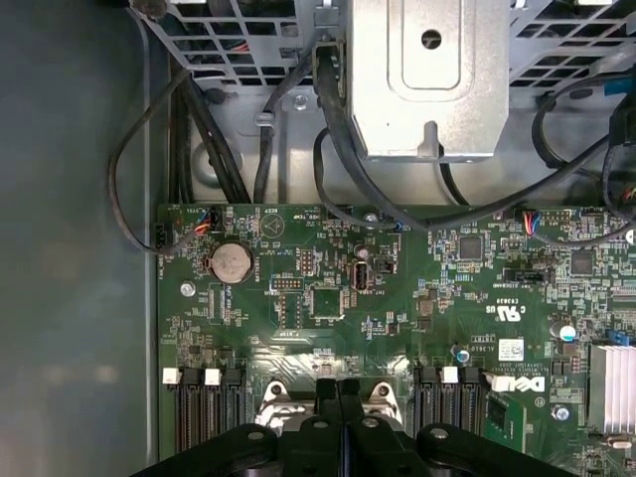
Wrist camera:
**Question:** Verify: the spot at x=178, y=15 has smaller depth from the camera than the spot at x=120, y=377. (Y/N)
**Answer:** Y

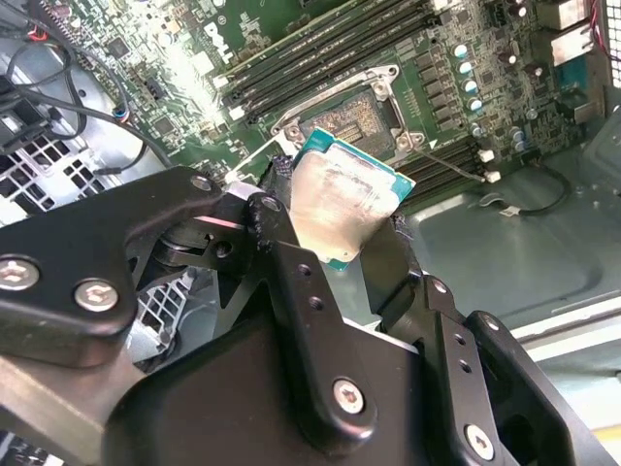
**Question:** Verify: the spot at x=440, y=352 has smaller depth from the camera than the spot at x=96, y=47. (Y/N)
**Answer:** Y

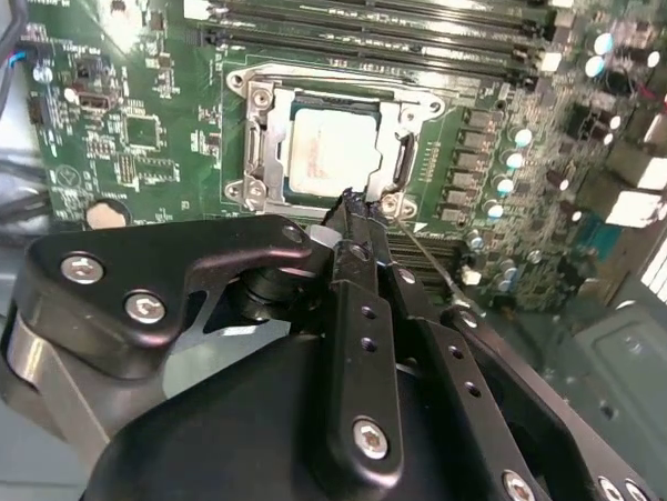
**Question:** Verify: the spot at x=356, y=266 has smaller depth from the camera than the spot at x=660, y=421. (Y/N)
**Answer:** Y

